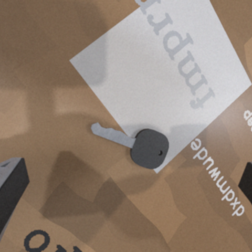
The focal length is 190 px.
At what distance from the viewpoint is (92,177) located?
13.3cm

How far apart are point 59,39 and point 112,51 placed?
0.114 feet

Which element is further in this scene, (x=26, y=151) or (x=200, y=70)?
(x=200, y=70)

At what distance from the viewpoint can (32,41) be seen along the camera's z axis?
111 mm

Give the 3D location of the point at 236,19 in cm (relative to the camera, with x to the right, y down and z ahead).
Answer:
(8.7, -8.4, 16.0)

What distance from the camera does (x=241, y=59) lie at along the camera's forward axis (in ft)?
0.544

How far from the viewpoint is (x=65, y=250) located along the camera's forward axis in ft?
0.431

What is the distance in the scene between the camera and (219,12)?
0.504 ft

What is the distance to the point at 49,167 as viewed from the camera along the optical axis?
0.122m

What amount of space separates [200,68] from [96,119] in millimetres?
90

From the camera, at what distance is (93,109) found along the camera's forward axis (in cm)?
12.8

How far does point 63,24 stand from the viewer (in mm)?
116

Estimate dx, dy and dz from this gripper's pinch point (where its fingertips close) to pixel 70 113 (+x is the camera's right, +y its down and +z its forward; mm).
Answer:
(-40, -31, 28)

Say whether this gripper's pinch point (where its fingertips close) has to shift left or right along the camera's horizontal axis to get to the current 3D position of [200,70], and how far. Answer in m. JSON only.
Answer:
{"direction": "right", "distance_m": 0.053}

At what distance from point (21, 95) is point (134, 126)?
76 millimetres

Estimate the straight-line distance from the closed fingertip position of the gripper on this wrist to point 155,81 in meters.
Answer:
0.074

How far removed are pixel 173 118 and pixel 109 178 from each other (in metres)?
0.065

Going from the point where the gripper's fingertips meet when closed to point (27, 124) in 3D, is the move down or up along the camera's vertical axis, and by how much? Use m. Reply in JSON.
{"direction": "up", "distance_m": 0.023}

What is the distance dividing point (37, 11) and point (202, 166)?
0.162m

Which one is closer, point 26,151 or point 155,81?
point 26,151

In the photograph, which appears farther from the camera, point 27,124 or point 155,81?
point 155,81

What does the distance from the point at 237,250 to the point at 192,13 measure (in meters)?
0.210

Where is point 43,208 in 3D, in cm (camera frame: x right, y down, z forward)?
(-5.4, 5.4, 12.3)

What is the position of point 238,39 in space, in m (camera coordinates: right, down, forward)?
(0.089, -0.069, 0.162)

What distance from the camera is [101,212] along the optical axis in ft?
0.452
